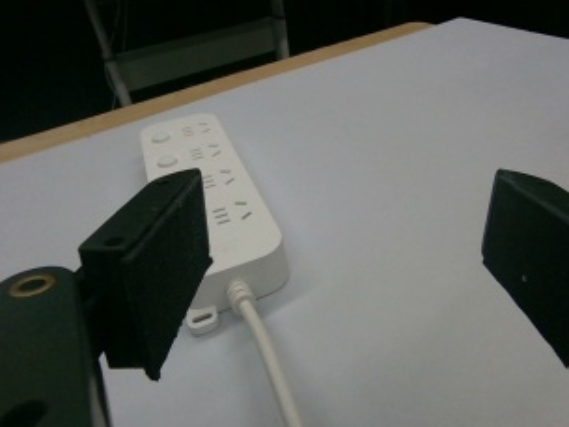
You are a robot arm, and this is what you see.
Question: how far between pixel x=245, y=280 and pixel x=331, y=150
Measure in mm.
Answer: approx. 178 mm

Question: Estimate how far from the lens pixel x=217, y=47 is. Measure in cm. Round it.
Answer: approx. 186 cm

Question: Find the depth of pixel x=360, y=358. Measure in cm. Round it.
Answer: approx. 20 cm

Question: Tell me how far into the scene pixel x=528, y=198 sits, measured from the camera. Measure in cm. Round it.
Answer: approx. 9 cm

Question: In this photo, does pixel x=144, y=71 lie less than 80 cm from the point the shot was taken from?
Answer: no

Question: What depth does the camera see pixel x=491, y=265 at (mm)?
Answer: approx. 103 mm

